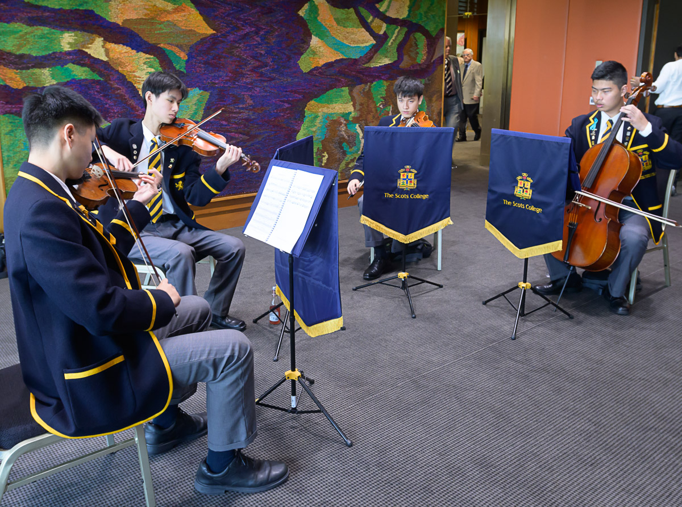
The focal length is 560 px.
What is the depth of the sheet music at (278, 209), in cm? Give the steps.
Opposite edges: (300, 169), (268, 244)
Real size ≈ 28.4 cm
Size in pixels = √((300 − 268)² + (244 − 169)²) = 82 px
Depth = focal length × real size / size in pixels = 560 × 28.4 / 82 = 194.0 cm
